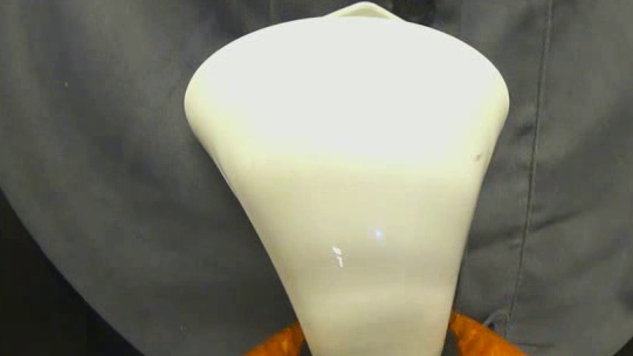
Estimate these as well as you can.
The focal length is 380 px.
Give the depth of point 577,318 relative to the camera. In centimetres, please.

~19 cm

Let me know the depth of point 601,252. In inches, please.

~6 in

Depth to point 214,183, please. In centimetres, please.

~15 cm

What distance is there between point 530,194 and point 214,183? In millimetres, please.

~133 mm

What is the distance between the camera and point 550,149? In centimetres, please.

~14 cm

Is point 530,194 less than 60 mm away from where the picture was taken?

No

